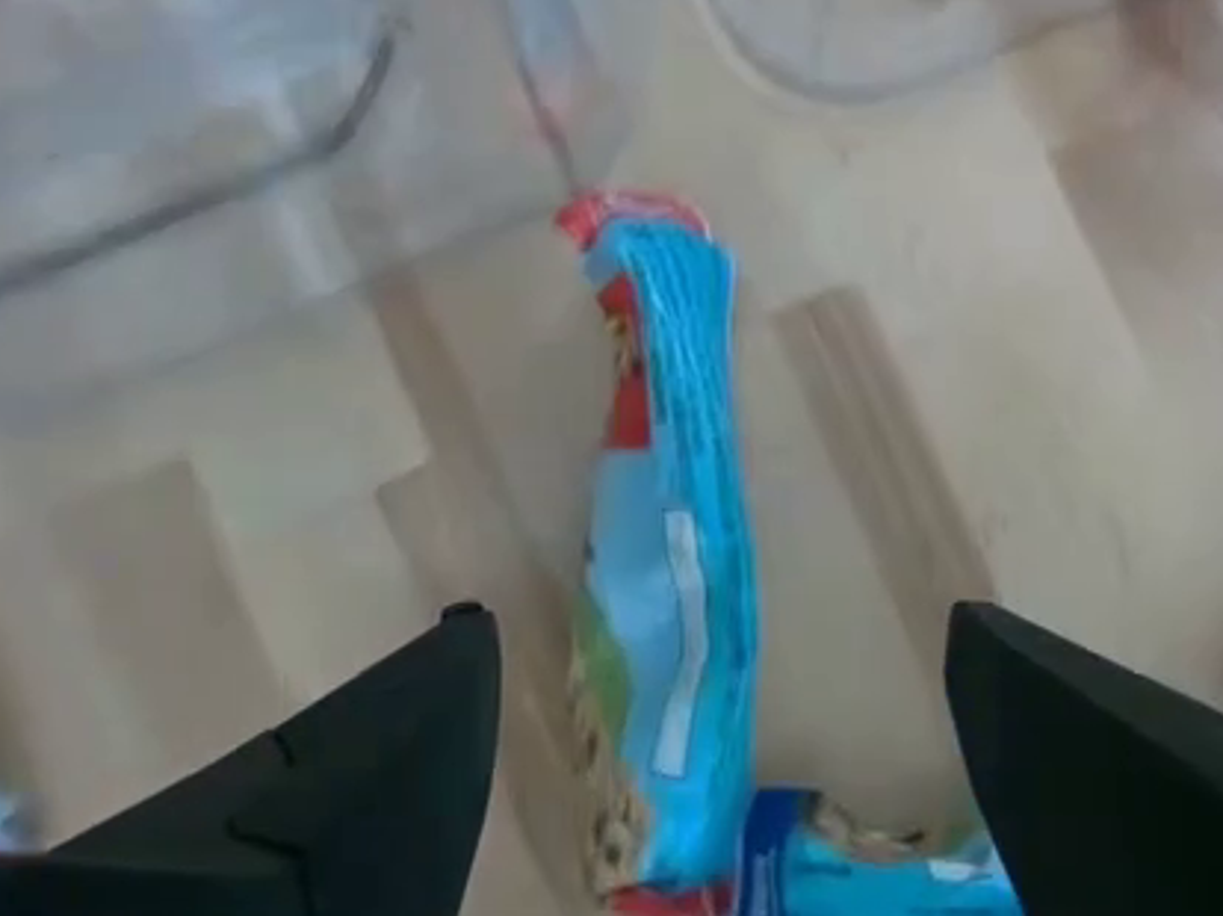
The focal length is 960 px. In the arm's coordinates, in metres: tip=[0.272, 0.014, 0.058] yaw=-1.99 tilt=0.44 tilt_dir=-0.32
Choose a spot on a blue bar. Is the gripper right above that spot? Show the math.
Blue bar: pixel (663, 556)
Where the gripper would land: (741, 636)
Error right in the picture ≈ -0.013 m
Error up in the picture ≈ 0.013 m
Picture right, in the arm's axes = (cos(yaw), sin(yaw)) = (cos(-1.99), sin(-1.99)) = (-0.407, -0.913)
Picture up, in the arm's axes = (-sin(yaw), cos(yaw)) = (0.913, -0.407)
Move = error right * picture right + error up * picture up = -0.013 * (-0.407, -0.913) + 0.013 * (0.913, -0.407) = (0.017, 0.007) m
Goal = tip + move = (0.272, 0.014) + (0.017, 0.007) = (0.289, 0.021) m
Length of the move = sqrt(0.017^2 + 0.007^2) = 0.018 m
Lined up (within 0.02 m)? 0.018 < 0.02, so yes
